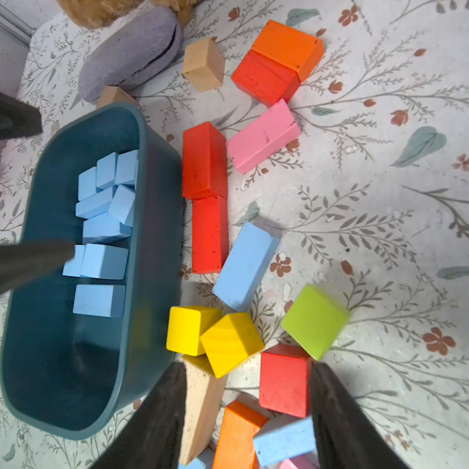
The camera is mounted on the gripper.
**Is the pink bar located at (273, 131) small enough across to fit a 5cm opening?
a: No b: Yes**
b

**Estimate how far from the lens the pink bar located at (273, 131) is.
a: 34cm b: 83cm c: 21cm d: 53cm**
c

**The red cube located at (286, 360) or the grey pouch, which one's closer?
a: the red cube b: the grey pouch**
a

